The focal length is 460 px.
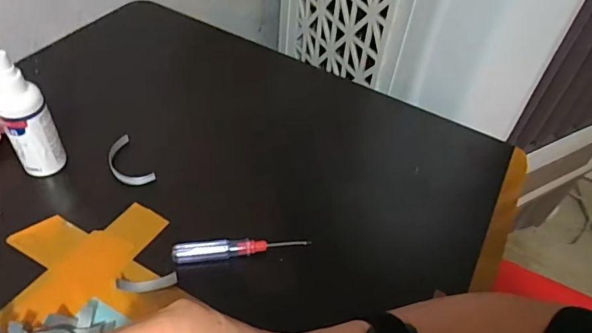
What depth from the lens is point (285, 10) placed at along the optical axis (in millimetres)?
969

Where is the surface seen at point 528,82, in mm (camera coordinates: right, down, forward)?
(321, -116, 634)

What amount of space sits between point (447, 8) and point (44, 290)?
0.549 m

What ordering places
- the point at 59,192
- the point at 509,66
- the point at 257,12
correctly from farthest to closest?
1. the point at 257,12
2. the point at 509,66
3. the point at 59,192

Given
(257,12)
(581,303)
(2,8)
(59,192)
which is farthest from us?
(257,12)

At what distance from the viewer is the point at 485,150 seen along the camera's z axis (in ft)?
1.743

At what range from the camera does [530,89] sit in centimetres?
64.6

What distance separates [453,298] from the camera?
0.361 meters

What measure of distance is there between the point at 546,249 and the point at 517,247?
89 millimetres

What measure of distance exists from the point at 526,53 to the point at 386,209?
27.2 centimetres

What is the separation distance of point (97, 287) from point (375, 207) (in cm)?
40.2

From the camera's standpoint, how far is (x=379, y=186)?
0.654 meters

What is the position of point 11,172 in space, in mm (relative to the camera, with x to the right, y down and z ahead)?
(-290, 6, 467)

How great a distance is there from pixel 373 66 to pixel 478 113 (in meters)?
0.188

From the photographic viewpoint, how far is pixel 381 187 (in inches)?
25.63

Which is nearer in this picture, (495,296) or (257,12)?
(495,296)

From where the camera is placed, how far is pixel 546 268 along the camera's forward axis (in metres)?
1.323

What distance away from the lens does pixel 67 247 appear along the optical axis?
401 millimetres

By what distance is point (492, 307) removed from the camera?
345 millimetres

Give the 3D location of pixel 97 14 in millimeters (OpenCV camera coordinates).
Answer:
(-283, -216, 650)

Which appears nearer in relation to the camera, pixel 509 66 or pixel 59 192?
pixel 59 192

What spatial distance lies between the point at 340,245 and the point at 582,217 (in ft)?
3.363

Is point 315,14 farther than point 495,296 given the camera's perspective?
Yes
